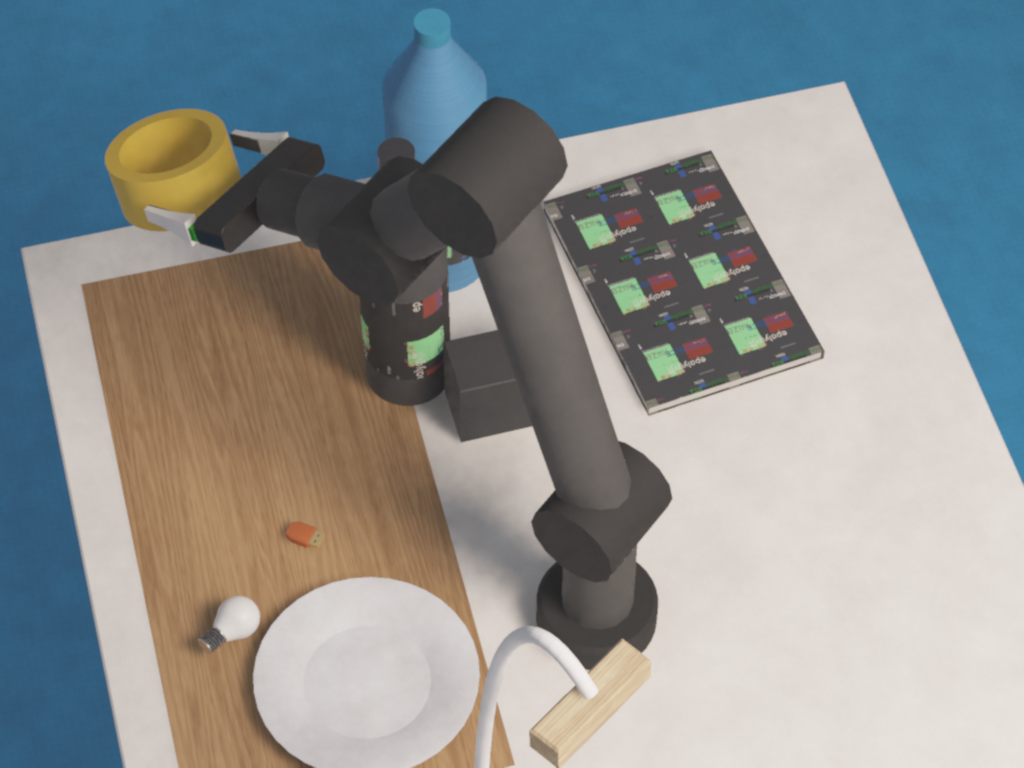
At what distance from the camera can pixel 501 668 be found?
5.785 feet

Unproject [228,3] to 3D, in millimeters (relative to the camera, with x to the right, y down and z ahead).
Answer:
(-412, -553, 3854)

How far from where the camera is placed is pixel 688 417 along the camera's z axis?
232.0 centimetres

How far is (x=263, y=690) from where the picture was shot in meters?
2.149

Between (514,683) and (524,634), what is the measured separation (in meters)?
0.480

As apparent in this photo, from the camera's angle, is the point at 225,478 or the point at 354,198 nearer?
the point at 354,198

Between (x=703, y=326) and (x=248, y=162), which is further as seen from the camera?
(x=248, y=162)

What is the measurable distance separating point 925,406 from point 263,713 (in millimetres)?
643

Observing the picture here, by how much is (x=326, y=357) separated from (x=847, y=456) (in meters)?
0.467

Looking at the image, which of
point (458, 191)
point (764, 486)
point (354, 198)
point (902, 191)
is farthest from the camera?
point (902, 191)

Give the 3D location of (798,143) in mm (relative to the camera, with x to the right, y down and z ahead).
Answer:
(270, -227, 2498)

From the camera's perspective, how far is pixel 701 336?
2.354 metres

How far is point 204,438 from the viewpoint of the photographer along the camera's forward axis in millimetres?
2306

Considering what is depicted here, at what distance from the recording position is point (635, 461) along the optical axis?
204.5cm

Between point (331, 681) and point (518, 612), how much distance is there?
0.167 meters

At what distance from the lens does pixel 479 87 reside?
2.219 metres

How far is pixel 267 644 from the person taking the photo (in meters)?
2.172

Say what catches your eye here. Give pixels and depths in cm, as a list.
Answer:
- book (682,282): 238.9 cm
- bulb (231,623): 216.7 cm
